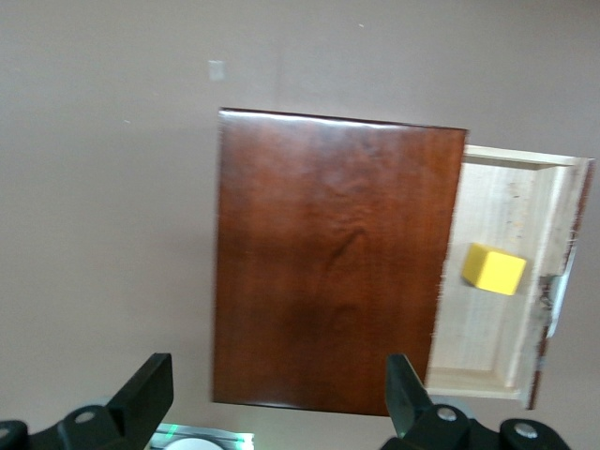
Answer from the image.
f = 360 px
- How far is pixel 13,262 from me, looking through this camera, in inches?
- roughly 24.8 in
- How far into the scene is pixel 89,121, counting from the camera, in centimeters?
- roughly 57.9 cm
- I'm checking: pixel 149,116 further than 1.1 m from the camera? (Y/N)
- N
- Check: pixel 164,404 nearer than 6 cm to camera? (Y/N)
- N
